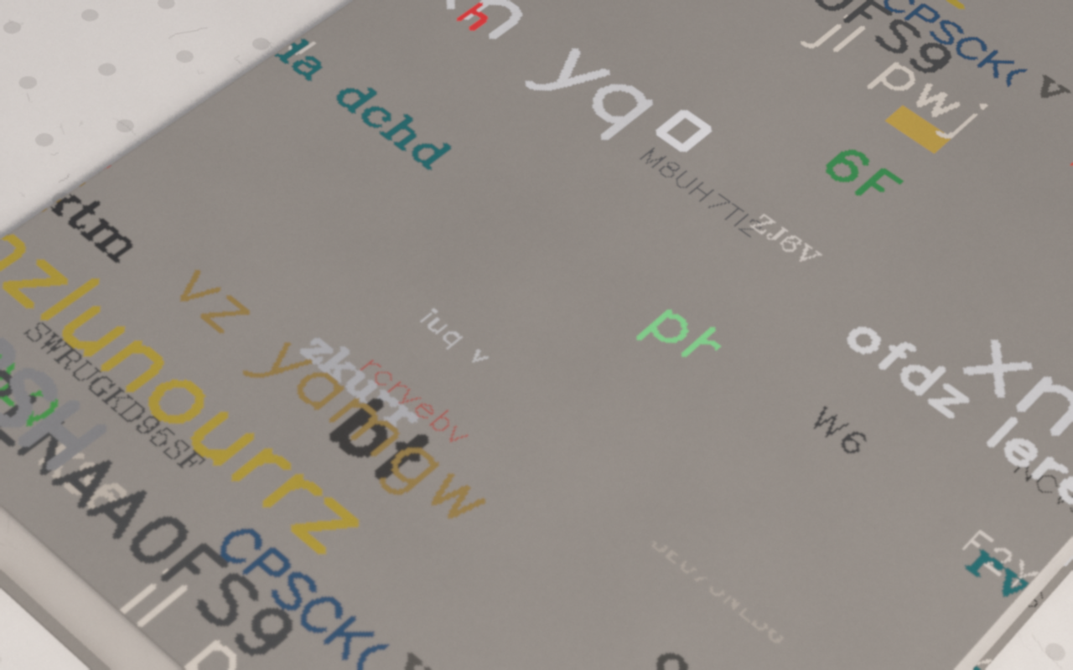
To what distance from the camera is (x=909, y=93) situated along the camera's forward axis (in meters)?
0.408

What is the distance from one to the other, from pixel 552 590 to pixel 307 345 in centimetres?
5.8

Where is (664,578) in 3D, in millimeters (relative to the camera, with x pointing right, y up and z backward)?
(19, -37, -338)

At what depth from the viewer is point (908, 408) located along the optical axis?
0.363 metres

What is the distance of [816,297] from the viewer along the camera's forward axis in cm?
37.6

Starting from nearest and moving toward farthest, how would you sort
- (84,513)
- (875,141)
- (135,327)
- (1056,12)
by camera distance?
(84,513) → (135,327) → (875,141) → (1056,12)

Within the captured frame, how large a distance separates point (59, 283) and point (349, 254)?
0.155 feet

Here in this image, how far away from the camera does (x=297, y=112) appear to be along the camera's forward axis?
38.9 cm

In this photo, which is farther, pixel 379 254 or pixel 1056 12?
pixel 1056 12

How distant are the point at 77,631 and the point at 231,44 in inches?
5.33

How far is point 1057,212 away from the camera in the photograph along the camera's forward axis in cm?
39.4

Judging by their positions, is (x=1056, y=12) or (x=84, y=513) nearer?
(x=84, y=513)

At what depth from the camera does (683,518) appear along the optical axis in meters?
0.345

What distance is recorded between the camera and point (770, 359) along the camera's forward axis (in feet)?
1.202

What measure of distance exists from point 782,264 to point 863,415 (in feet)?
0.108

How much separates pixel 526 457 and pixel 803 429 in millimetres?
45

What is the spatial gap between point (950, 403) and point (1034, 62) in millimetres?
85

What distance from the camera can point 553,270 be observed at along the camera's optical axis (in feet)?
1.224

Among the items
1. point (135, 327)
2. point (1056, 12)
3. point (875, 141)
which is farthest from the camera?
point (1056, 12)

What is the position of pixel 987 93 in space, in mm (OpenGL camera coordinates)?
(83, 44, -410)

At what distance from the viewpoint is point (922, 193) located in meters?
0.393

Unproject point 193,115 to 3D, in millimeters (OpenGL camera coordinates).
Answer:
(-59, 38, -386)
